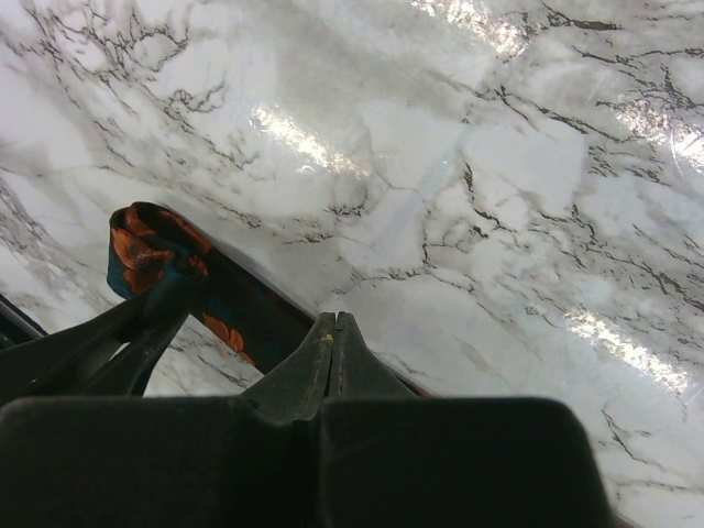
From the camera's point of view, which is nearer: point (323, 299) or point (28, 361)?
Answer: point (28, 361)
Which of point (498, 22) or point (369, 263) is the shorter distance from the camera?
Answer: point (498, 22)
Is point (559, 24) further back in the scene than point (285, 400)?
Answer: Yep
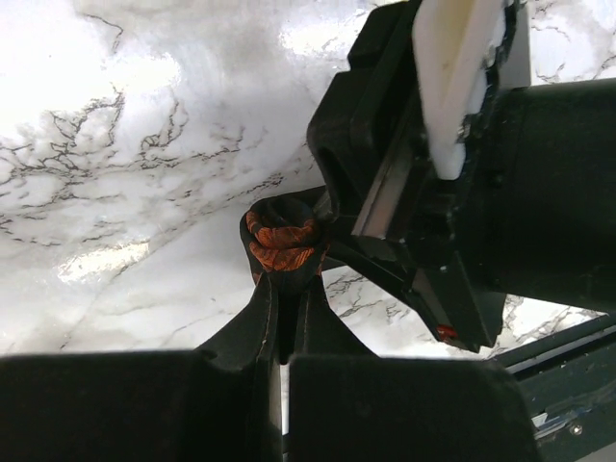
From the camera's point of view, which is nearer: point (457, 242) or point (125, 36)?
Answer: point (457, 242)
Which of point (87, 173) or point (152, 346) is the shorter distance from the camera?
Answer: point (87, 173)
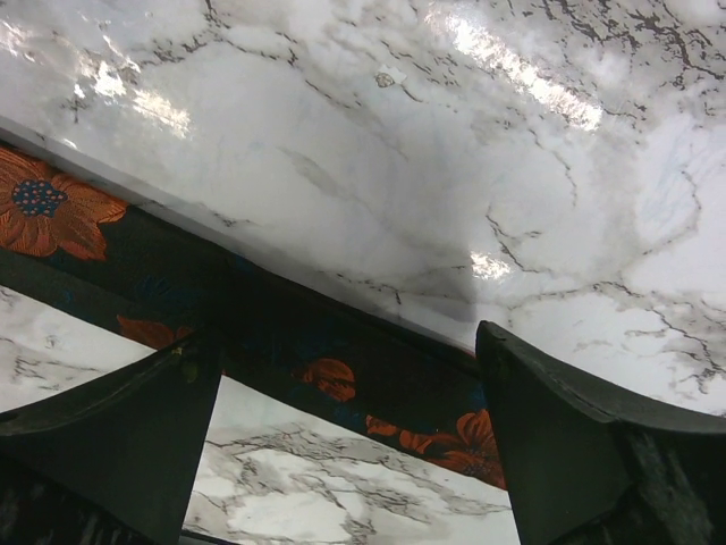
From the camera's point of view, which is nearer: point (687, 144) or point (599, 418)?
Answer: point (599, 418)
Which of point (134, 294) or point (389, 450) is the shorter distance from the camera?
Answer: point (134, 294)
